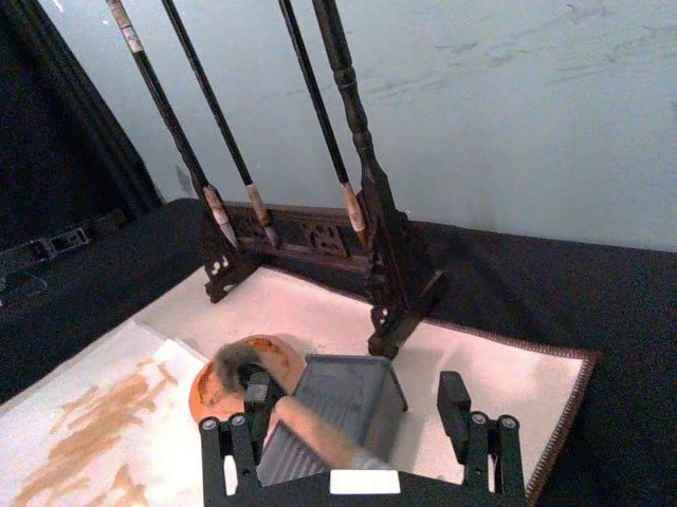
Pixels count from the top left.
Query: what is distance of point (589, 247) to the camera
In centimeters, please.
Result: Maybe 35.8 cm.
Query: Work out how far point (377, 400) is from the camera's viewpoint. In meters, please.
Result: Close to 0.241 m.
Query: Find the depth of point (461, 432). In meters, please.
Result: That's 0.138 m.
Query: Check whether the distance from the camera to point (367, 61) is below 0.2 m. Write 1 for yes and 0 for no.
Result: 0
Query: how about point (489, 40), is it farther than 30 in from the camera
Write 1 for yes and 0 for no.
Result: 0
